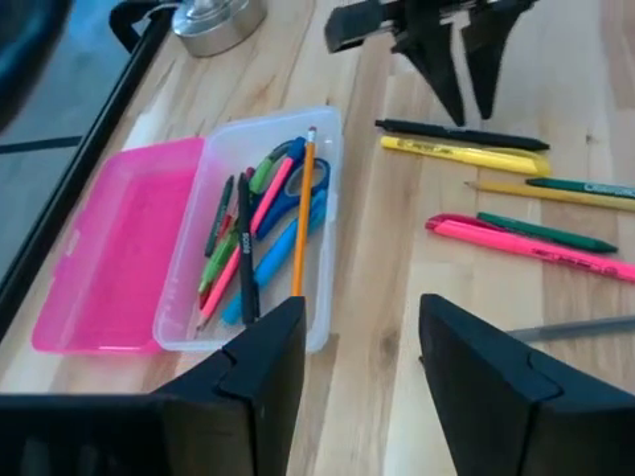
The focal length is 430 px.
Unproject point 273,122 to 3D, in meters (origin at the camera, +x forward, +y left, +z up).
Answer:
(0.395, 0.041, 0.106)

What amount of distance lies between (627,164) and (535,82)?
106mm

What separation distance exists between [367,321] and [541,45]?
28.7 centimetres

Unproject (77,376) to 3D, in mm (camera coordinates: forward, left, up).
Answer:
(374, 210, -121)

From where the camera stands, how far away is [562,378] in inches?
2.47

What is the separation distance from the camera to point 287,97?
0.459m

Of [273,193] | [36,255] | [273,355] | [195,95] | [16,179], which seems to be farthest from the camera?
[16,179]

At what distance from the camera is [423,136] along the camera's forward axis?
0.366m

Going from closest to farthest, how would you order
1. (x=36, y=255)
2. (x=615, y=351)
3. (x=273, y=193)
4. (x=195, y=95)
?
(x=615, y=351), (x=273, y=193), (x=36, y=255), (x=195, y=95)

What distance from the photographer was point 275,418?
7.2 cm

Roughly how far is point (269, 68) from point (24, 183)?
230.9cm

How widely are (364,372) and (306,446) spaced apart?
0.060m

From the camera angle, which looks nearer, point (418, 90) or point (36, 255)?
point (418, 90)

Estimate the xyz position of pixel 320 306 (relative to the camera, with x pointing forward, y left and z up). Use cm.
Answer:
(28.1, -0.2, -4.5)

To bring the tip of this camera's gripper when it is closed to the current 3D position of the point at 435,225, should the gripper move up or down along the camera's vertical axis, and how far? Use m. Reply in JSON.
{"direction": "up", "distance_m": 0.029}

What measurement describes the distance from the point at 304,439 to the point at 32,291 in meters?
0.347

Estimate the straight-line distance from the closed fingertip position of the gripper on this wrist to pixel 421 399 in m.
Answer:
0.183

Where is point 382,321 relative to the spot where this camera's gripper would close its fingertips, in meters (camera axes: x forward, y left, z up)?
(0.189, -0.034, -0.038)

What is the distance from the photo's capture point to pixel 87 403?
3.5cm

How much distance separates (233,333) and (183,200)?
0.165 m

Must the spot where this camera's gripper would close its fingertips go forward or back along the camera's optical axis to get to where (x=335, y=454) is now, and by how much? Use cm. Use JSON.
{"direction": "forward", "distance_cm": 15.7}

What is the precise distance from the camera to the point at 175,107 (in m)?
0.528

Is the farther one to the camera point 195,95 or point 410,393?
point 195,95

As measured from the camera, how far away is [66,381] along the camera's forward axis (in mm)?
375

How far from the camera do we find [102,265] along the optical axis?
1.390 ft

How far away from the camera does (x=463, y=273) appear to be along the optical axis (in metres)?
0.295

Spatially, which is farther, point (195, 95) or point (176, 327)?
point (195, 95)
